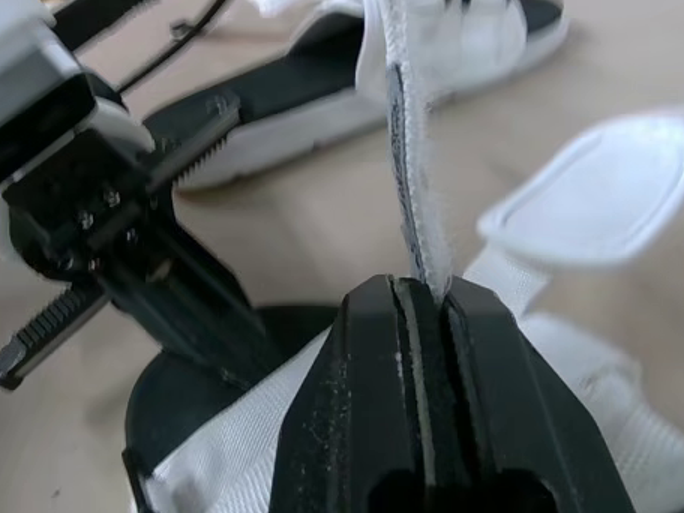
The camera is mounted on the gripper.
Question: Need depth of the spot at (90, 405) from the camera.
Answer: 21.1 centimetres

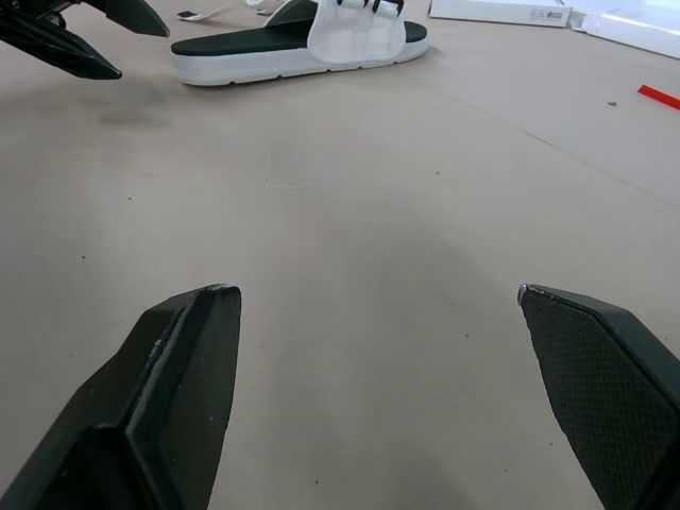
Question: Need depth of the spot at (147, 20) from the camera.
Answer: 31.4 centimetres

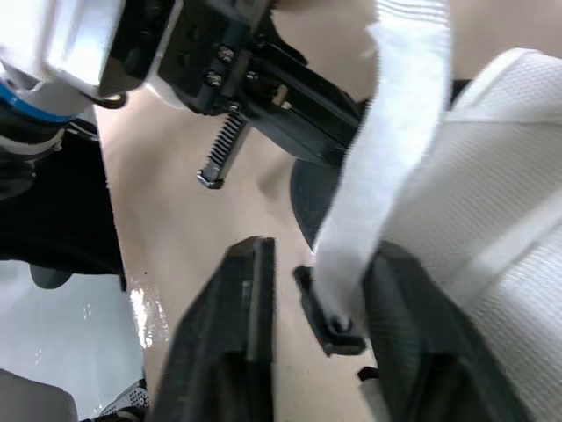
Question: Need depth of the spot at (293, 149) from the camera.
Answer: 13.3 centimetres

